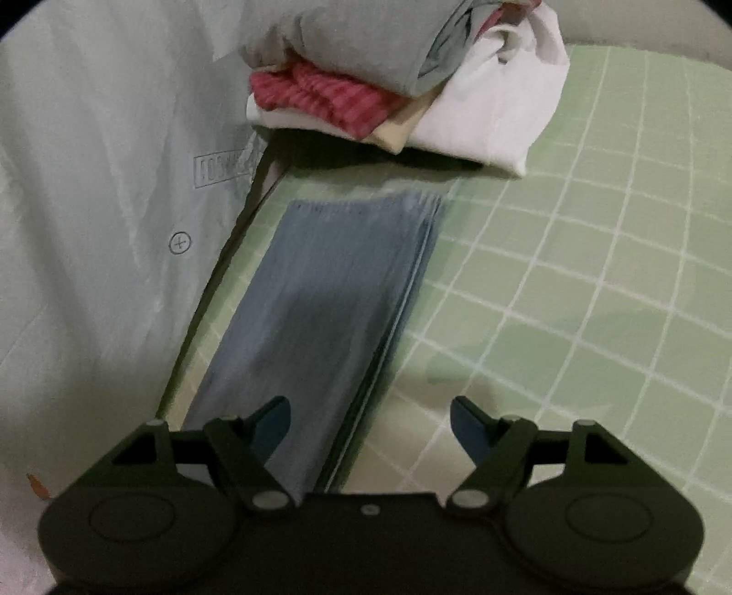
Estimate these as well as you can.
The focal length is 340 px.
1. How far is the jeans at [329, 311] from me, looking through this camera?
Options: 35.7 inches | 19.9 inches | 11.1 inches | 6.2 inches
11.1 inches
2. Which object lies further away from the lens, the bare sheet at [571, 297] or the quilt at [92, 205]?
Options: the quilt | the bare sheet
the quilt
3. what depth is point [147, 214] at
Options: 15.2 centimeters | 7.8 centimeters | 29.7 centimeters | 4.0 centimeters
29.7 centimeters
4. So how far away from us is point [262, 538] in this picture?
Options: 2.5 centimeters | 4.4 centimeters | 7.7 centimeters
4.4 centimeters
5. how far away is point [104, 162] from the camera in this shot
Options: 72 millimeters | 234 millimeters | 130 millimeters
234 millimeters
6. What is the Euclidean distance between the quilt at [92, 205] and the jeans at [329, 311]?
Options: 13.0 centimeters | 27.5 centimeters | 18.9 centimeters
27.5 centimeters
